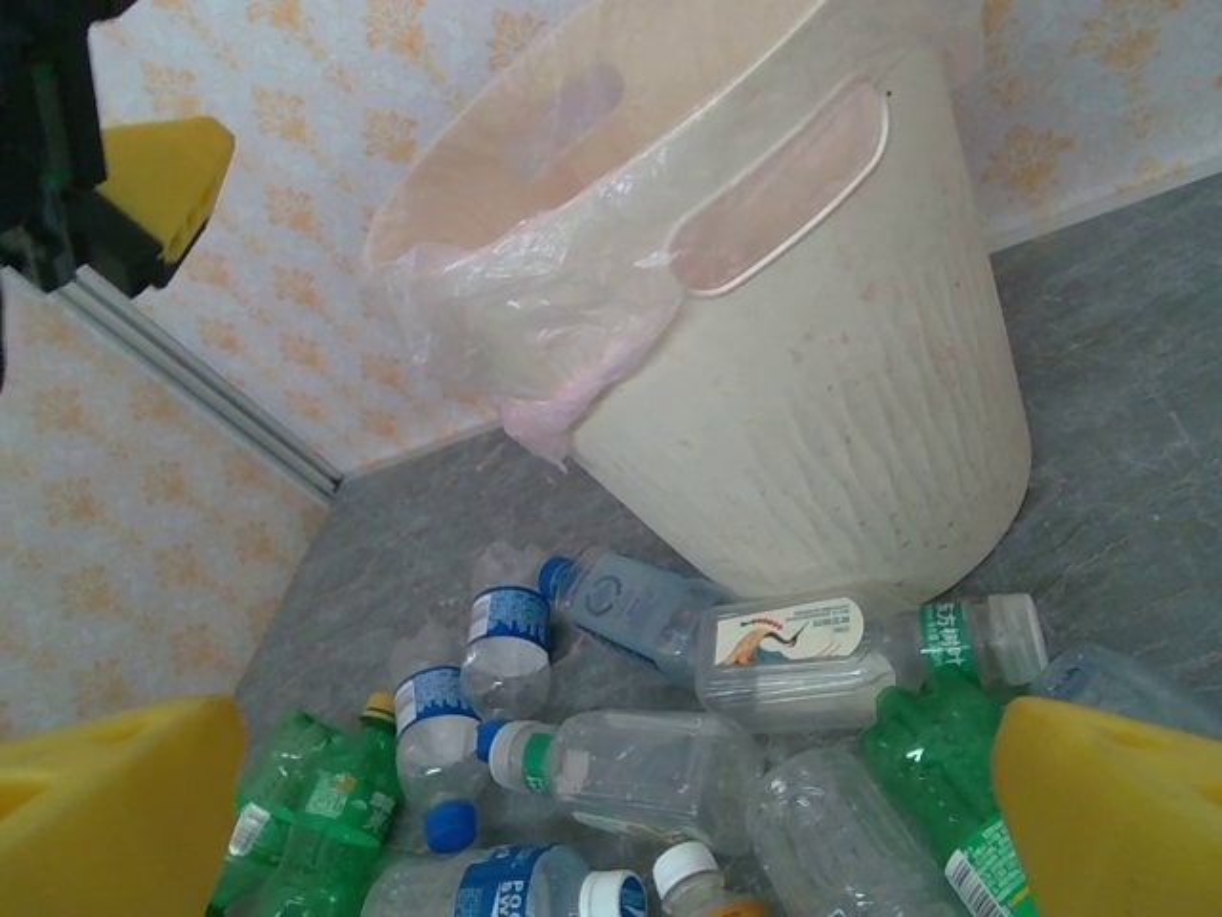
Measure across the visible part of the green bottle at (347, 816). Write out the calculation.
Real size ≈ 5.9 cm
Opposite edges: (306, 798), (387, 833)
Size in pixels = √((387 - 306)² + (833 - 798)²) = 88 px
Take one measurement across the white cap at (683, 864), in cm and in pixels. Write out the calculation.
Real size ≈ 2.8 cm
Opposite edges: (656, 879), (708, 852)
Size in pixels = √((708 - 656)² + (879 - 852)²) = 59 px
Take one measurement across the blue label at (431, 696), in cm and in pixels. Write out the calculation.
Real size ≈ 4.5 cm
Opposite edges: (396, 705), (461, 690)
Size in pixels = √((461 - 396)² + (705 - 690)²) = 67 px
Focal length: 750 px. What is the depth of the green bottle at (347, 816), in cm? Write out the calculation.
Depth = focal length × real size / size in pixels = 750 × 5.9 / 88 = 50.3 cm
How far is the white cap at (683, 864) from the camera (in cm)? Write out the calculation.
Depth = focal length × real size / size in pixels = 750 × 2.8 / 59 = 35.6 cm
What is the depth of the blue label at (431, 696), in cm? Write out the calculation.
Depth = focal length × real size / size in pixels = 750 × 4.5 / 67 = 50.4 cm
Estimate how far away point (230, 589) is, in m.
0.863
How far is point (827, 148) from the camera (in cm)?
23.8
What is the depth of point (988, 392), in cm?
35.0
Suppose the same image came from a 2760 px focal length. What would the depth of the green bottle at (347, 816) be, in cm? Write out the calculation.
Depth = focal length × real size / size in pixels = 2760 × 5.9 / 88 = 185.0 cm
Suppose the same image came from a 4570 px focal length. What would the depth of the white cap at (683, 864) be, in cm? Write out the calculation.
Depth = focal length × real size / size in pixels = 4570 × 2.8 / 59 = 216.9 cm
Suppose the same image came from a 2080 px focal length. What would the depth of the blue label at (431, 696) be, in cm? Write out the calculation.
Depth = focal length × real size / size in pixels = 2080 × 4.5 / 67 = 139.7 cm
